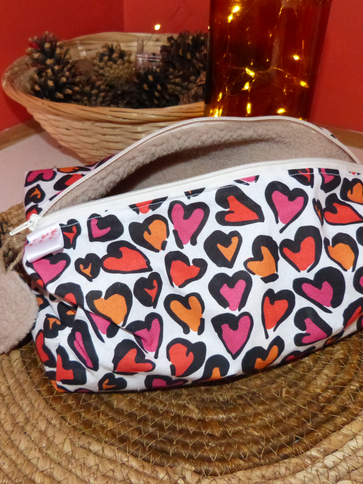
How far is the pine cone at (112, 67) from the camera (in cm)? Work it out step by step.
Edge pixels: (115, 43), (114, 86)
Actual size ≈ 4.7 cm
Size in the image = √((115 − 114)² + (86 − 43)²) = 43 px
Focal length ≈ 470 px
Distance from the camera = focal length × actual size / size in the image = 470 × 4.7 / 43 = 51.4 cm
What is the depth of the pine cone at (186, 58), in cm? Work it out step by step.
Edge pixels: (186, 31), (186, 80)
Actual size ≈ 5.6 cm
Size in the image = 80 − 31 = 49 px
Distance from the camera = focal length × actual size / size in the image = 470 × 5.6 / 49 = 53.7 cm
